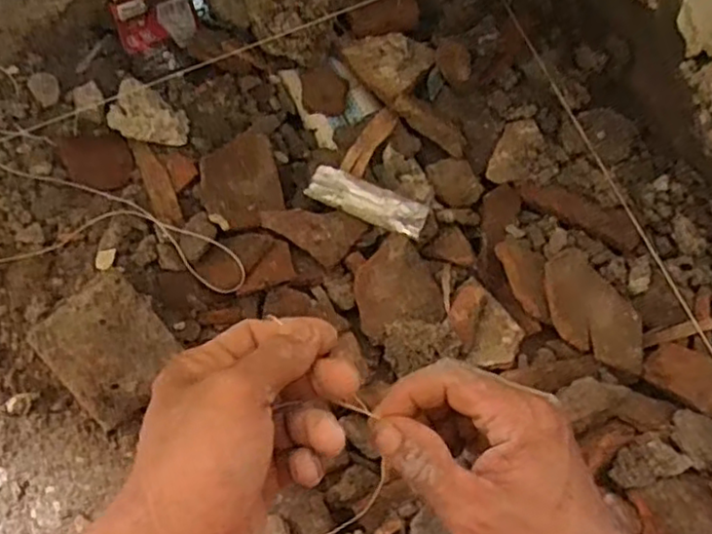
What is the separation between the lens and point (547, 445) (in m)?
0.283

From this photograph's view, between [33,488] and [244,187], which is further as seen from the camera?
[244,187]

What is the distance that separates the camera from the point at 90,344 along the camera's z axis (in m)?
0.448

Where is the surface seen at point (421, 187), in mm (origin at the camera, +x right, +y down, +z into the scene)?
(52, -63, 534)

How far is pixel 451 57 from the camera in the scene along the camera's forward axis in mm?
580

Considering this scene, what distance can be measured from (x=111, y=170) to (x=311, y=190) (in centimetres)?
16.2

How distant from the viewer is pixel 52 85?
0.554 meters

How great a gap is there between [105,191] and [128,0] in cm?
15.8

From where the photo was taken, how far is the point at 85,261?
51.5cm

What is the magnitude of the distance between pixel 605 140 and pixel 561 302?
0.157 m

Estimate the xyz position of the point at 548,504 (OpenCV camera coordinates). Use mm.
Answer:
(80, 98, 278)

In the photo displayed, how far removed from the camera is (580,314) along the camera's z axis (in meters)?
0.514

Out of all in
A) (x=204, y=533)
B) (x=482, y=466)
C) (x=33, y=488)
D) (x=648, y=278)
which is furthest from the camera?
(x=648, y=278)

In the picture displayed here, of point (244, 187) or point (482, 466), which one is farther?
point (244, 187)

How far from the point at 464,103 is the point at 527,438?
0.363m

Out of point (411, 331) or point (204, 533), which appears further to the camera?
point (411, 331)

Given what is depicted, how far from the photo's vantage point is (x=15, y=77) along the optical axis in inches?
21.57

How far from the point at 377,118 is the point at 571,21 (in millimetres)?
201

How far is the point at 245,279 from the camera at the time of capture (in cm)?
51.4

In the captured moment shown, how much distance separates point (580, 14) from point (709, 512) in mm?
416

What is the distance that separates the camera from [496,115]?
0.578m

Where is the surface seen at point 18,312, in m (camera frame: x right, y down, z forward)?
(-0.248, 0.033, 0.497)

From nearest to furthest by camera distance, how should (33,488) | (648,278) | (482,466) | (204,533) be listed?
(204,533), (482,466), (33,488), (648,278)
